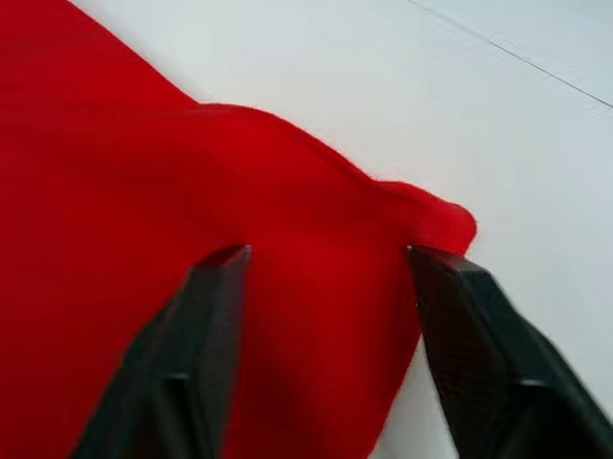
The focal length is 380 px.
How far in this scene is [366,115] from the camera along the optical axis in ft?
0.41

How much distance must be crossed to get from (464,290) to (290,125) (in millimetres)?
78

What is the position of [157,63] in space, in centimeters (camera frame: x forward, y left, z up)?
(13.1, 5.3, 5.8)

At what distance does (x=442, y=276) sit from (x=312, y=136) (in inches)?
2.52

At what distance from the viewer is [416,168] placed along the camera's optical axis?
0.377ft

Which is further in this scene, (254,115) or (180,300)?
(254,115)

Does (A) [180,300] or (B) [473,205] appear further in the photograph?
(B) [473,205]

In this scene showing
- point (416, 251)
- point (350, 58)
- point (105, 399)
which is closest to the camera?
point (105, 399)

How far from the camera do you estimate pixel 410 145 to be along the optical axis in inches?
4.75

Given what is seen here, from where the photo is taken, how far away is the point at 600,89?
0.16 metres

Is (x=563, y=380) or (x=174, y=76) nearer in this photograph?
(x=563, y=380)

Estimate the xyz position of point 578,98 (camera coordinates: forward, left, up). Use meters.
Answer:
(0.155, -0.114, 0.054)

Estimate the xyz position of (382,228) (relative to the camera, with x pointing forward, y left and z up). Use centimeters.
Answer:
(11.1, -2.2, 0.0)

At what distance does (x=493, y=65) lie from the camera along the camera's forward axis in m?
0.16

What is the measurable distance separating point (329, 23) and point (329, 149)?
0.07 metres

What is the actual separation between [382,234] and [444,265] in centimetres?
3.3

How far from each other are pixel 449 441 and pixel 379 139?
84 millimetres

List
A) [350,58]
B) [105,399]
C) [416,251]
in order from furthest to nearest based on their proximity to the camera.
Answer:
[350,58] > [416,251] > [105,399]

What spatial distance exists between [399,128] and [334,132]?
0.077ft

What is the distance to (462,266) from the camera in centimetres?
7.6

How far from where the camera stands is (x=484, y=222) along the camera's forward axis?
0.11 meters

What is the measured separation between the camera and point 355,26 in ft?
0.51

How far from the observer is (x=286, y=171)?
0.384ft
